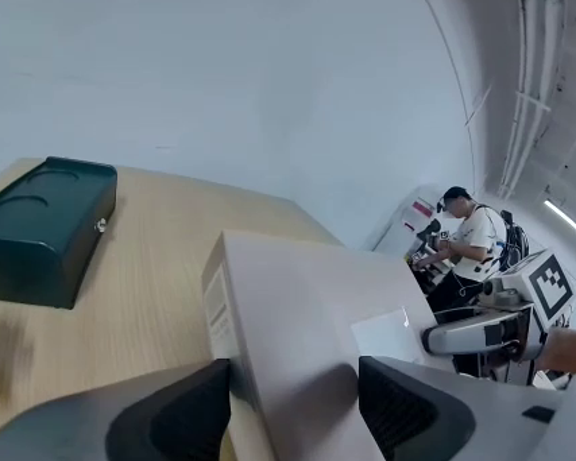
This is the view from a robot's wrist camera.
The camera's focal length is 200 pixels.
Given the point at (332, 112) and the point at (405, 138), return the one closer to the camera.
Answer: The point at (332, 112).
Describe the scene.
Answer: Two dark-tipped gripper fingers are at a white box near a light wood surface, with a dark green metal box to the left. In the background, a person in a black cap and white shirt wears a backpack near another device with a black-and-white marker. The walls are plain and pale.
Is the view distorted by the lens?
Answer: Yes, the wide-angle view looks stretched and tilted, especially toward the right side.
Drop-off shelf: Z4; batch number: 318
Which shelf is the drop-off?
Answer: The drop-off shelf is Z4.
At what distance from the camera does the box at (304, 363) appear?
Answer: 7.7 centimetres.
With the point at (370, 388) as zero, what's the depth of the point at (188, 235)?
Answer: 29.8 centimetres.
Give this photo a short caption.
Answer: Gripper at a white box
